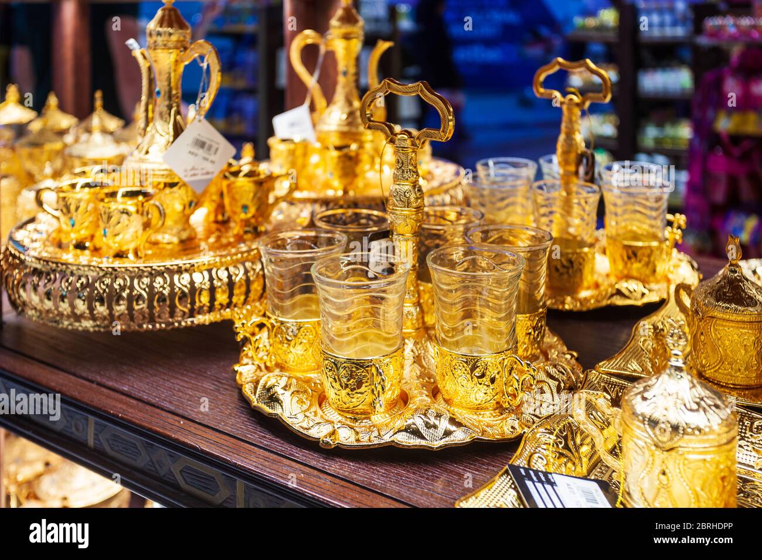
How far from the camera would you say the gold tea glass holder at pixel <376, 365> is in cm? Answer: 84.7
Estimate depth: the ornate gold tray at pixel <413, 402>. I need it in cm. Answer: 88.2
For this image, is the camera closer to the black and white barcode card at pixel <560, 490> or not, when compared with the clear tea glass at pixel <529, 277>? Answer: yep
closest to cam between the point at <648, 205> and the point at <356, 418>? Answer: point at <356, 418>
